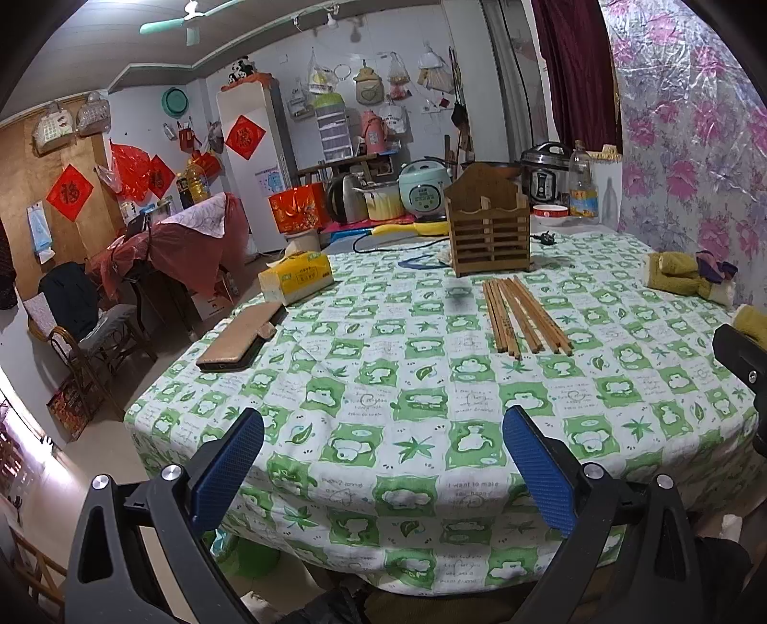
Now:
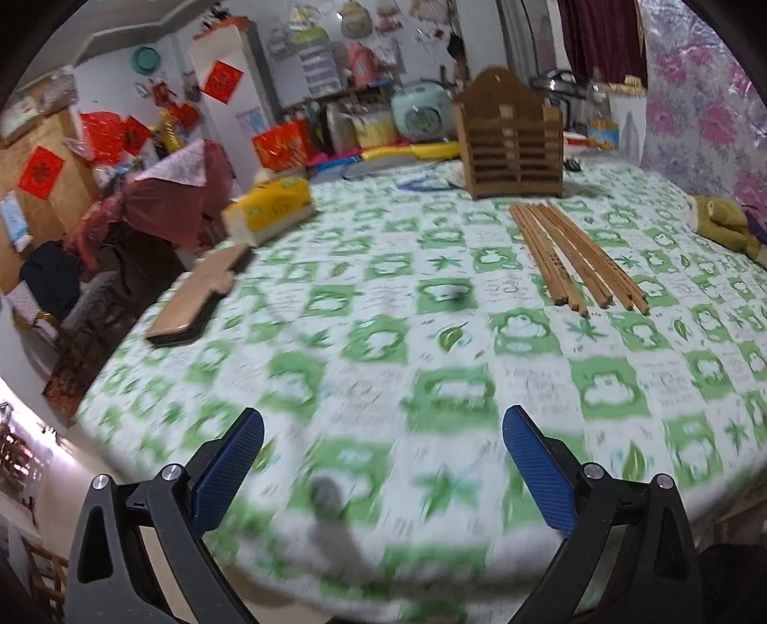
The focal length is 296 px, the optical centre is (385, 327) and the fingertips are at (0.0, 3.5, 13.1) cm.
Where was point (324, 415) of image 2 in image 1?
[344, 412]
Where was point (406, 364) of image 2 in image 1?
[395, 386]
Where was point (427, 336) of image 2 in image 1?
[409, 371]
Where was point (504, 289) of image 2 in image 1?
[464, 343]
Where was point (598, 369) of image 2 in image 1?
[519, 390]
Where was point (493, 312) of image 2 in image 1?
[453, 358]
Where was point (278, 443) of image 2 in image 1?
[313, 427]
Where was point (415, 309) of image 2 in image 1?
[403, 356]
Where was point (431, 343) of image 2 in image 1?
[411, 375]
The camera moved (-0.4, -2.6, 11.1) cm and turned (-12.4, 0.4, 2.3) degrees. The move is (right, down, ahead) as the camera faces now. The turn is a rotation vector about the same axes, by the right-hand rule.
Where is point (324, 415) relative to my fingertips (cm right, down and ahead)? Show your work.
Same point in image 1: (344, 412)
Lens distortion: small
Corrected for the turn = (344, 412) rotated by (12.4, -0.4, -2.3) degrees = (346, 347)
Disparity in y = 347 - 415 = -68 px
Pixels from centre = 347 - 327 = 20 px
Depth = (focal length · move down - pixels from centre · move ahead) / disparity = (296 · (-2.6) - 20 · 11.1) / (-68) = (-769.6 - 222) / (-68) = -991.6 / (-68) = 14.6 cm
Right of the camera ≈ -3.1 cm
Down from the camera ≈ 4.6 cm
Offset = (right, down, depth) - fingertips = (-3.1, 4.6, 14.6) - (0.0, 3.5, 13.1) = (-3.1, 1.1, 1.5) cm
Would closing now pinch that exact spot? maybe
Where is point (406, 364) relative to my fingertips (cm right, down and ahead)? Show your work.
Same point in image 1: (395, 386)
Lens distortion: small
Corrected for the turn = (395, 386) rotated by (12.4, -0.4, -2.3) degrees = (394, 321)
Disparity in y = 321 - 364 = -43 px
Pixels from centre = 321 - 327 = -6 px
Depth = (focal length · move down - pixels from centre · move ahead) / disparity = (296 · (-2.6) - (-6) · 11.1) / (-43) = (-769.6 - (-66.6)) / (-43) = -703 / (-43) = 16.3 cm
Right of the camera = (x - centre x) · depth / focal length = (406 - 385) · 16.3 / 296 = 1.2 cm
Down from the camera = (y - centre y) · depth / focal length = (364 - 327) · 16.3 / 296 = 2.0 cm
Offset = (right, down, depth) - fingertips = (1.2, 2.0, 16.3) - (0.0, 3.5, 13.1) = (1.2, -1.5, 3.2) cm
Would closing now pinch that exact spot? no
